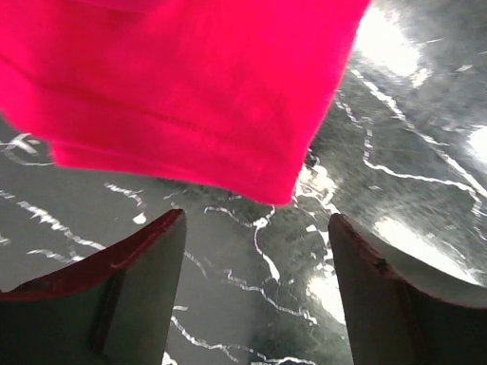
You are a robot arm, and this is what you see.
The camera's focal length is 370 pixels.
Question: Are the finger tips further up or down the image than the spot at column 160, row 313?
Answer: up

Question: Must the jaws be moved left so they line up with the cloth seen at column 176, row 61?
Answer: yes

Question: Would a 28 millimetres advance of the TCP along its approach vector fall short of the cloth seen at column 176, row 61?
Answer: yes

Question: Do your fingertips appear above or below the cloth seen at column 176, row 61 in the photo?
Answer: below

